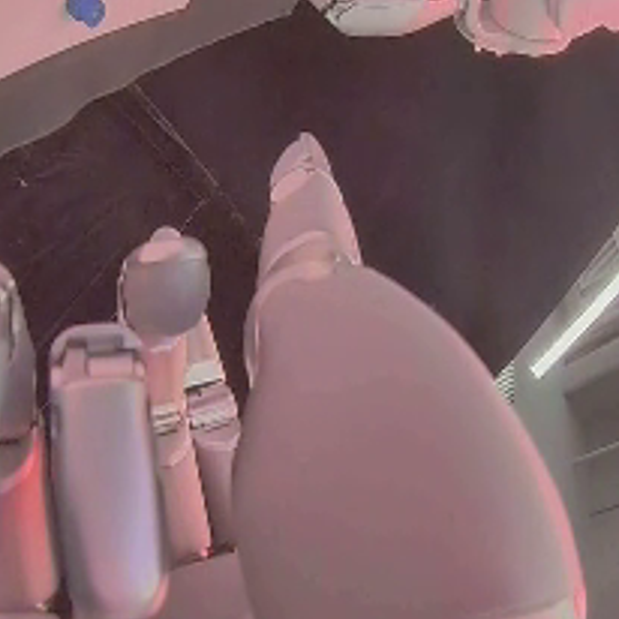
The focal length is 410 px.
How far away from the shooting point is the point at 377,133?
3.258ft

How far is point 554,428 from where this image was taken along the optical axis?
2393mm

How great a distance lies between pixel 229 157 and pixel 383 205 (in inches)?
16.41

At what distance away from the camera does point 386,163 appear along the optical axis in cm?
102.3

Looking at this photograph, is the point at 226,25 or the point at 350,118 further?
the point at 350,118

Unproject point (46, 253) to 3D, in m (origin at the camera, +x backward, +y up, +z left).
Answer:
(-0.694, 0.089, 0.520)

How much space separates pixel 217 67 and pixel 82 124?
13.48 inches

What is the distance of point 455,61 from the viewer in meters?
0.924

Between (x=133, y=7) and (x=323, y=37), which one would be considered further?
(x=323, y=37)

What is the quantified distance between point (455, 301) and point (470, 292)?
0.166ft

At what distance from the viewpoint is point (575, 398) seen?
2604mm

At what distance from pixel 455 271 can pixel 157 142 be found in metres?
0.855

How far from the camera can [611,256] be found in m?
2.280

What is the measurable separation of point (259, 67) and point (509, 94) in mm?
657

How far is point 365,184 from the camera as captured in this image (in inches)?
41.14

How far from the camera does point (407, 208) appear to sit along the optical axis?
107.2 cm

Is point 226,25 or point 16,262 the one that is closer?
point 226,25

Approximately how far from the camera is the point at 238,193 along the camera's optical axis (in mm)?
1031

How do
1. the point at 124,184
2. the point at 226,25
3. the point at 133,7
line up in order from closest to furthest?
the point at 133,7
the point at 226,25
the point at 124,184

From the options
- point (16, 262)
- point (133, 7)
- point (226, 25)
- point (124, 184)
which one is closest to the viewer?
point (133, 7)

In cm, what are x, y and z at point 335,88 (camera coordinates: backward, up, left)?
(-94.5, 43.7, -6.7)

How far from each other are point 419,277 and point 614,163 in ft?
2.313

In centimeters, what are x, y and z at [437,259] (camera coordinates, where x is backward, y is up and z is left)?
(-112.6, 11.3, -36.6)
